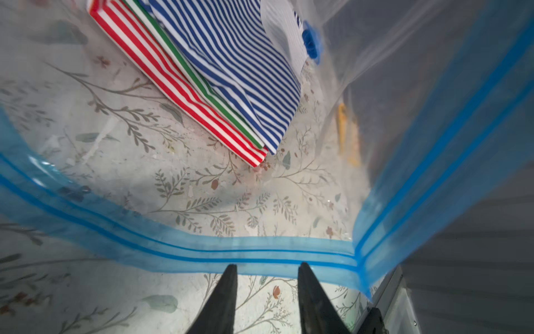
Tell the distance of the fingers tips to the red-striped garment @ column 114, row 16. -> About 19.7 cm.
What lateral correction lines the TCP up with the blue-striped garment @ column 215, row 30? -> 5.1 cm to the left, roughly.
camera image wise should i go up or down to be aiming at the blue-striped garment @ column 215, row 30 -> Up, toward the blue-striped garment @ column 215, row 30.
If we only count the gripper's forward direction, how far is the blue-striped garment @ column 215, row 30 from the fingertips? -> 16.4 cm along the approach axis.
